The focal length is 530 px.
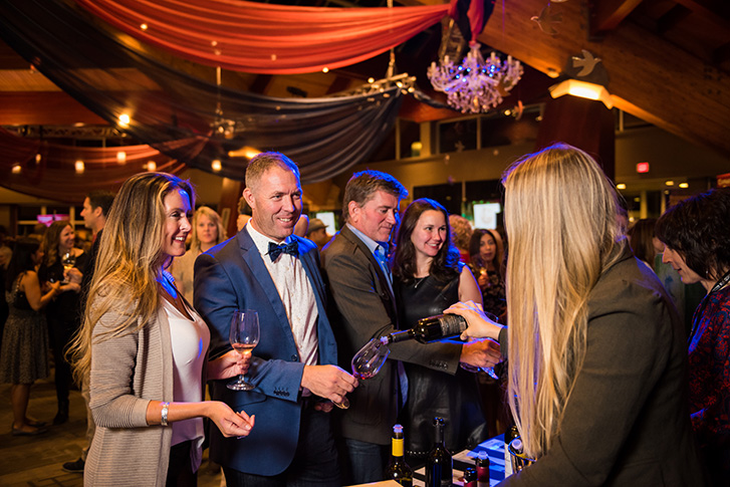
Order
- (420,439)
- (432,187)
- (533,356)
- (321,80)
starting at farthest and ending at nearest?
1. (432,187)
2. (321,80)
3. (420,439)
4. (533,356)

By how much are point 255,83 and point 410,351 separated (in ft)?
31.7

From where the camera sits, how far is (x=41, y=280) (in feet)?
16.5

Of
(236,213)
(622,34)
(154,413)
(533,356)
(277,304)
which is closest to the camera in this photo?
(533,356)

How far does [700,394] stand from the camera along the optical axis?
1818mm

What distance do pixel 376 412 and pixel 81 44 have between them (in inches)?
87.7

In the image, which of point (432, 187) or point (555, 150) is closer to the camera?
point (555, 150)

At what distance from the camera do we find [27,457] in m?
4.22

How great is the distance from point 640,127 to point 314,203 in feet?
28.8

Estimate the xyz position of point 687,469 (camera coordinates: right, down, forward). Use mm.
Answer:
(655, 459, 1079)

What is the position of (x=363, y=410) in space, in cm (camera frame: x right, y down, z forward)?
(0, 67, 215)

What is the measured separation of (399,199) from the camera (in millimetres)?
2418

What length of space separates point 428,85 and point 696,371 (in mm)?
8630

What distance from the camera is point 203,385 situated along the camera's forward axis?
1.82 metres

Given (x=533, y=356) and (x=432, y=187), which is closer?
(x=533, y=356)

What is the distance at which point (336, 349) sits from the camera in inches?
82.1

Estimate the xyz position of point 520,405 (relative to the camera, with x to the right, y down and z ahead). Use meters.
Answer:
(0.35, 0.37, 1.21)

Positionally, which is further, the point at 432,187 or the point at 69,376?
the point at 432,187

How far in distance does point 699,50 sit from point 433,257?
140 inches

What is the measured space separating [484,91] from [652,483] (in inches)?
259

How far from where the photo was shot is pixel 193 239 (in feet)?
14.8

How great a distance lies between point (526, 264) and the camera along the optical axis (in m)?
1.16

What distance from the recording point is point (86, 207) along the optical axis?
354cm
